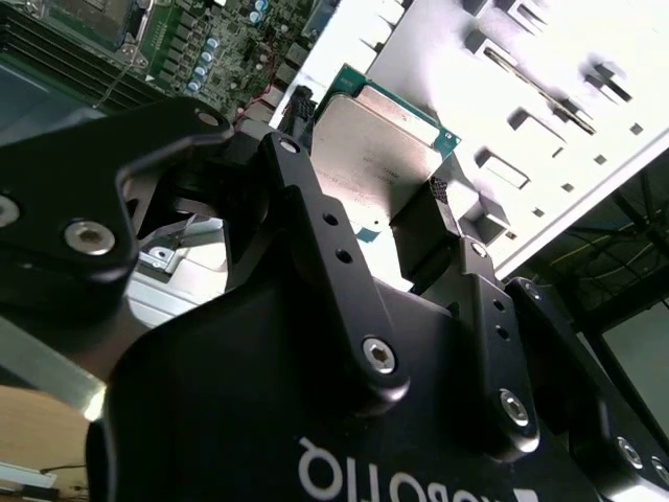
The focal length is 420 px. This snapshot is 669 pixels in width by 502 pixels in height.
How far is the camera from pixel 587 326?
58.17 inches

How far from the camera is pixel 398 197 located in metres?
0.158

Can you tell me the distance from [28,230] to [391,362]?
5.9 cm

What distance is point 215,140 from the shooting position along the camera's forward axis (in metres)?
0.102

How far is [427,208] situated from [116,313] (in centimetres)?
10.7

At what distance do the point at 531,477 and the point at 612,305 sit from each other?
63.28 inches

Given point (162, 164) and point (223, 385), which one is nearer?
point (223, 385)

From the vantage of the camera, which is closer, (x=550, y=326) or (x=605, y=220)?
(x=550, y=326)

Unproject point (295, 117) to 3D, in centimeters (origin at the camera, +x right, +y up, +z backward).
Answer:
(-1.3, 4.6, -14.5)

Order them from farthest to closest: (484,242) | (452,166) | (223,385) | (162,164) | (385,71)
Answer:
1. (484,242)
2. (385,71)
3. (452,166)
4. (162,164)
5. (223,385)

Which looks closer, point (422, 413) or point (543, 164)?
point (422, 413)

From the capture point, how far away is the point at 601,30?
34.5 cm

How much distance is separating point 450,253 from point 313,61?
131 mm

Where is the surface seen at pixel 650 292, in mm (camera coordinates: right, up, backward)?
(1022, -137, -1313)

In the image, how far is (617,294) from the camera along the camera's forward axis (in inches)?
66.59

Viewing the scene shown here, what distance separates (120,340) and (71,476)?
61.54 inches

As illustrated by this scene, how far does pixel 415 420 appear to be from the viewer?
0.239 feet

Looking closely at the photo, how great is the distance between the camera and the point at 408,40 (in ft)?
1.140

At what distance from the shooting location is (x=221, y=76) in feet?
1.168

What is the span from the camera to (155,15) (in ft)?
1.067

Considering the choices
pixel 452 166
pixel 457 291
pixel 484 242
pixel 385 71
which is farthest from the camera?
pixel 484 242

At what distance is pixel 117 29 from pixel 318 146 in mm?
287

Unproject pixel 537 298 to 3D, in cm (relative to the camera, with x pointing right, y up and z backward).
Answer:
(6.0, -1.4, -12.1)
